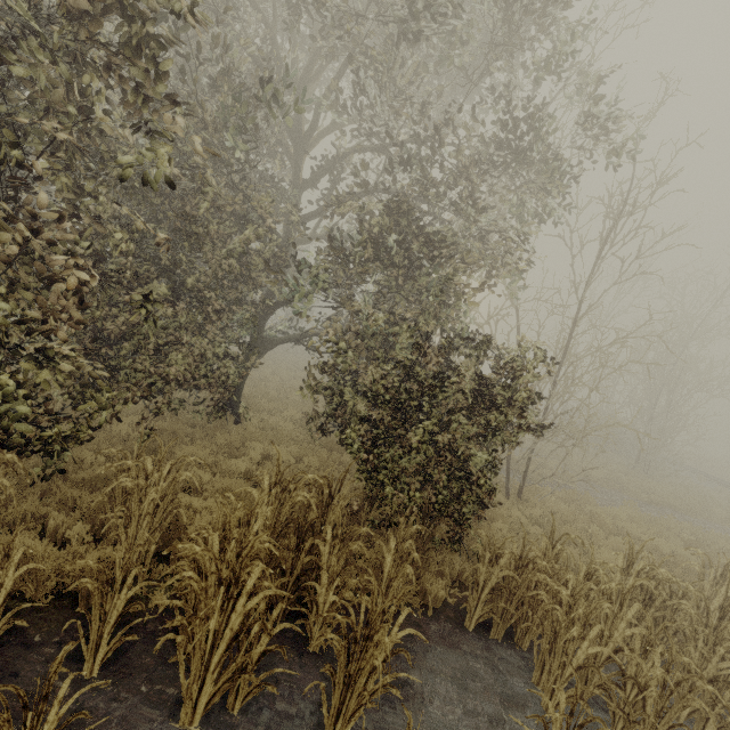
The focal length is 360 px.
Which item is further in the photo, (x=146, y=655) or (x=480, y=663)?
(x=480, y=663)

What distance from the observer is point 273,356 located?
27875 millimetres

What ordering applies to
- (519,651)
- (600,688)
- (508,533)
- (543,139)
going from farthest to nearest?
(508,533)
(543,139)
(519,651)
(600,688)

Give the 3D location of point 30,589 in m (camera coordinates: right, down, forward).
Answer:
(-3.11, 2.08, 3.39)

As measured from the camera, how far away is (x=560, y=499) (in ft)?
41.3

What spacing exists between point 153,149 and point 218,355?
6.10 metres

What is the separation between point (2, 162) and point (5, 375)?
79.4 inches

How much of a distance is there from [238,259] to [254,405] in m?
5.71

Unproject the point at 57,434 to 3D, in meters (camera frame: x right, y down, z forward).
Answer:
(-3.55, 0.80, 4.21)

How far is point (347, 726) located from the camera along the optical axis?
11.0ft

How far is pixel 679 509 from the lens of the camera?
17.0m

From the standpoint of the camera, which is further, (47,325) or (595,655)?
(595,655)

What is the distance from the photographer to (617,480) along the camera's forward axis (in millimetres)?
18641

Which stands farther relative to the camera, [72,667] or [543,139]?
[543,139]

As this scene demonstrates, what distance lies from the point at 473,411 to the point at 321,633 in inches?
153

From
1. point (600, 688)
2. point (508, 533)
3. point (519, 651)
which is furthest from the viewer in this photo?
point (508, 533)

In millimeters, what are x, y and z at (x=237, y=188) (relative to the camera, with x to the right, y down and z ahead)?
(-2578, -3572, 7398)

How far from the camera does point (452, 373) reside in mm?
7590

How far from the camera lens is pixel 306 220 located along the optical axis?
1082 centimetres

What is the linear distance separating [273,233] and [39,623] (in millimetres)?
7733

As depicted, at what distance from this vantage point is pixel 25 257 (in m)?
4.15

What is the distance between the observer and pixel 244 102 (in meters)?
6.06

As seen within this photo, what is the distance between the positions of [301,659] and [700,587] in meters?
7.39
